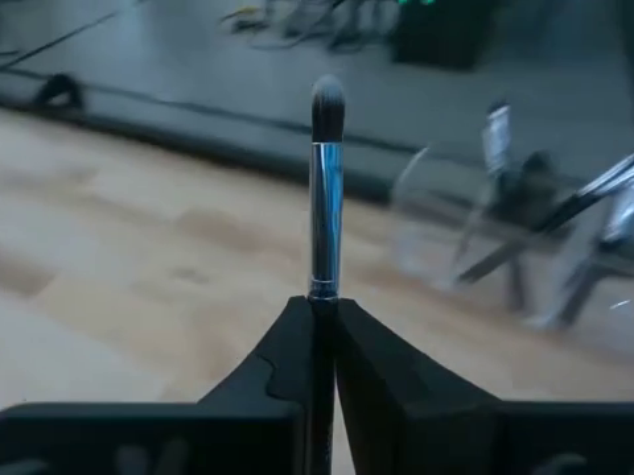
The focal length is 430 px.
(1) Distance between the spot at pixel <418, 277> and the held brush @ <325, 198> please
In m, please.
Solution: ~0.276 m
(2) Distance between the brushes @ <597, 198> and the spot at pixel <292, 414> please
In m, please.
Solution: ~0.324 m
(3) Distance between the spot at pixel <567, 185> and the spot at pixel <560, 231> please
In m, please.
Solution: ~0.042 m
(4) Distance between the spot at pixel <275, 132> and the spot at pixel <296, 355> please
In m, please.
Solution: ~2.069 m
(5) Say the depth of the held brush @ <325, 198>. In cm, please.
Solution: Estimated at 9.5 cm.
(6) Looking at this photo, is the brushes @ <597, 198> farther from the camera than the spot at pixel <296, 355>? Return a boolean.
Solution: True
